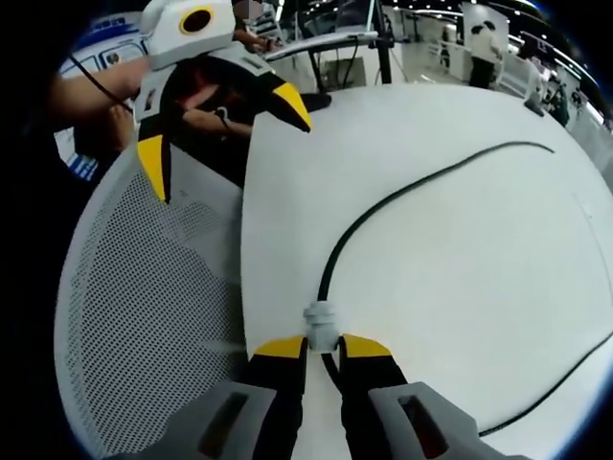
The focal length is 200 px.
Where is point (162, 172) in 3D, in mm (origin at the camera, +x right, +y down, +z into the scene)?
(-107, -45, 106)

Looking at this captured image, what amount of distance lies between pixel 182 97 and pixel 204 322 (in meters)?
0.227

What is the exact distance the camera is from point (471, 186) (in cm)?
18.6

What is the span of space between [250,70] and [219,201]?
165 millimetres

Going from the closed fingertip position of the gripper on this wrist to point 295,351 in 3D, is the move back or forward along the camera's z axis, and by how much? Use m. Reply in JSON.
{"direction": "back", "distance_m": 0.042}

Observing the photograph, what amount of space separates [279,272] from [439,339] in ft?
0.506

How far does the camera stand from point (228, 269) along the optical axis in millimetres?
211

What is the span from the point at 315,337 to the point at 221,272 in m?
0.142

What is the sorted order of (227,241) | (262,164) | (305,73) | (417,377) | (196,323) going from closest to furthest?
(417,377)
(196,323)
(227,241)
(262,164)
(305,73)

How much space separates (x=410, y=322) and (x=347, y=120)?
320 millimetres

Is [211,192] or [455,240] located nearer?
[455,240]

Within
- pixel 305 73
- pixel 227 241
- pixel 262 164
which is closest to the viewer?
pixel 227 241

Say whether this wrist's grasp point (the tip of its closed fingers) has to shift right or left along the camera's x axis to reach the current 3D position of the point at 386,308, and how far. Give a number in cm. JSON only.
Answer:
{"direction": "right", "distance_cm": 5.3}

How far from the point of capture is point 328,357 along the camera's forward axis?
11.2cm

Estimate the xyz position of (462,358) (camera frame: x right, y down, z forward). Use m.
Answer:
(0.118, 0.097, 0.109)

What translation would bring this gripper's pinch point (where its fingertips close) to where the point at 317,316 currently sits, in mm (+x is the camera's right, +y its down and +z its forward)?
(-3, -15, -10)

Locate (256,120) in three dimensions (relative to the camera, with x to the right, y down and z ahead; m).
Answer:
(-0.136, -0.273, 0.398)

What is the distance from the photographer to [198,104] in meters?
0.152

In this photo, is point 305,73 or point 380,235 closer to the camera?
point 380,235

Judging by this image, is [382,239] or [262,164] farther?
[262,164]

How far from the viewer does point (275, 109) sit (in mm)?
156

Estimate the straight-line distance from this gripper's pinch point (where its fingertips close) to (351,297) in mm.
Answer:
45

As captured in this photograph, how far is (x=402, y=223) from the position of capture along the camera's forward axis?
0.184 meters

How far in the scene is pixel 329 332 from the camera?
110 mm

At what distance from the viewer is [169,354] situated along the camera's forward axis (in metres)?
0.126

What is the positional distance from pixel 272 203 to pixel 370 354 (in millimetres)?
197

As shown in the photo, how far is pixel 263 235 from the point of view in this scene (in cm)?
21.4
